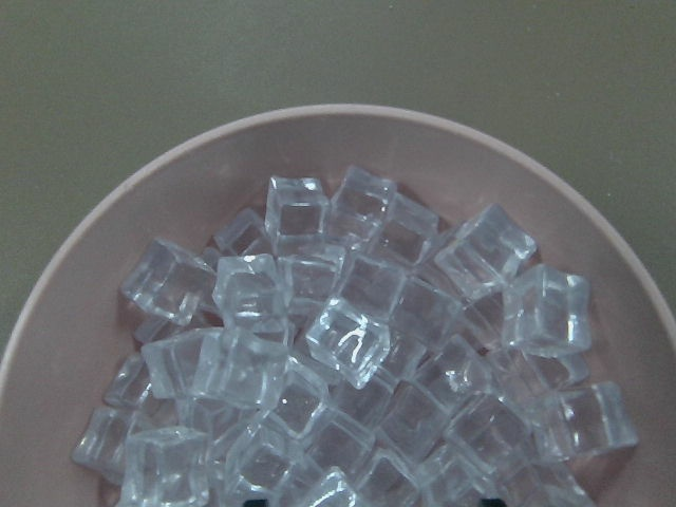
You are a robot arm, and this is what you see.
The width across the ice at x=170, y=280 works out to 26 mm.
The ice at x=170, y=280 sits 175 mm from the camera.
